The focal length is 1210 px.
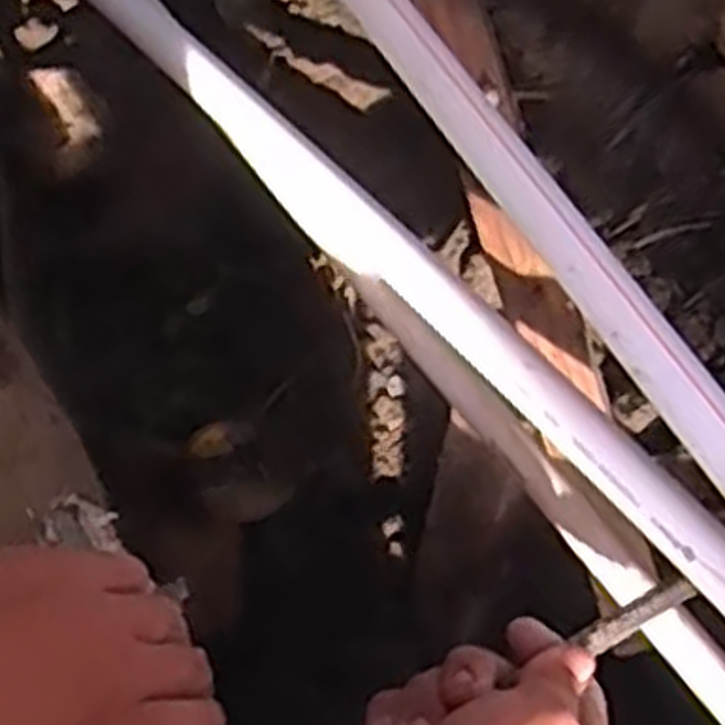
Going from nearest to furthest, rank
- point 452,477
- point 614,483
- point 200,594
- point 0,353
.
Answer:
point 614,483
point 0,353
point 452,477
point 200,594

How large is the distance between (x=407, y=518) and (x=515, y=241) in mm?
214

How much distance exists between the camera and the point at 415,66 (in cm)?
56.6

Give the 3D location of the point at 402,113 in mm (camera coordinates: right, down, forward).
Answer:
(24, -154, 756)

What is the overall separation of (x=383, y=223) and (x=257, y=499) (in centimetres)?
25.7

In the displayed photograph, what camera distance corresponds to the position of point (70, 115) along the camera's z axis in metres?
0.830

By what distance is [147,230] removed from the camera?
0.847m

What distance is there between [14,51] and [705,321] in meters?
0.540

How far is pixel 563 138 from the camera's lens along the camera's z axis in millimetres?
757

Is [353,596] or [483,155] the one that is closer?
[483,155]

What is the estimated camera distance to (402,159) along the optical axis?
770 mm

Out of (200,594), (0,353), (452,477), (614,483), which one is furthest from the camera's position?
(200,594)

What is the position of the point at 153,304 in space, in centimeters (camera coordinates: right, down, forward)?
(-14.8, -4.1, 85.7)

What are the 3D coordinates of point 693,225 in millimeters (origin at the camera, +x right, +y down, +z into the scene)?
(196, -81, 720)

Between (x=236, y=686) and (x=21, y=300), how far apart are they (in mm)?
316

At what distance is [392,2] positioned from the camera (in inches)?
22.77

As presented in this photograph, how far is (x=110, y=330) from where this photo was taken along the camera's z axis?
2.834ft

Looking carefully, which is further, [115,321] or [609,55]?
[115,321]

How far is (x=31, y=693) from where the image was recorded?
0.386 m

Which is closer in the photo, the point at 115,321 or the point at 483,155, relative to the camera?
the point at 483,155

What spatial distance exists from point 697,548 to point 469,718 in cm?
13.2

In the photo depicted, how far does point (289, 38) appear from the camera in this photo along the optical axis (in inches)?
29.95

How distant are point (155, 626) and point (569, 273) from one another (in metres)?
0.226
